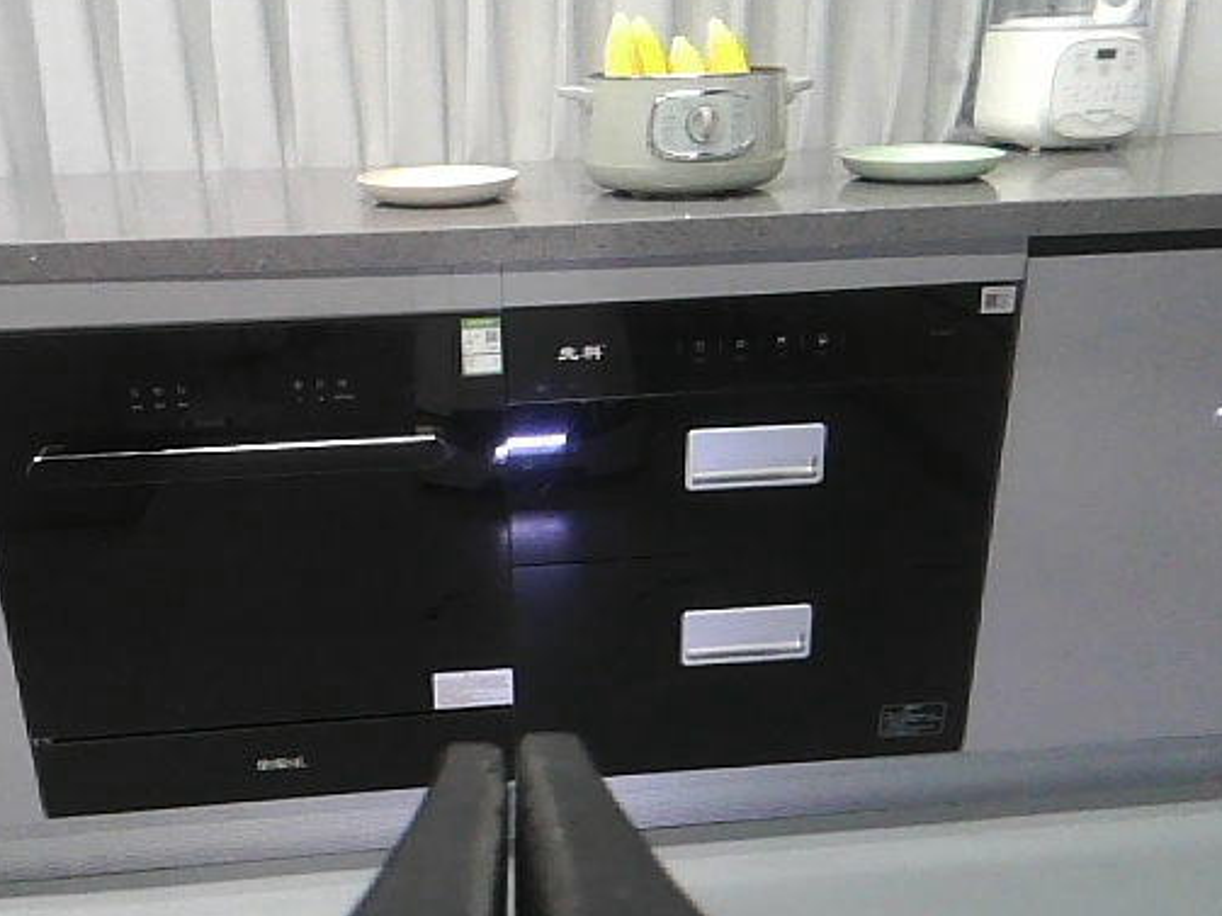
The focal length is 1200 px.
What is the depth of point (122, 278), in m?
1.265
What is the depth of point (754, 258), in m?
1.320
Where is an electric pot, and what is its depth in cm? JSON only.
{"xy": [666, 132], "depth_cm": 135.9}
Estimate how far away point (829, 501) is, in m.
1.484
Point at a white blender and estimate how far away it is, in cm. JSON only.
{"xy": [1065, 47], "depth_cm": 166.9}
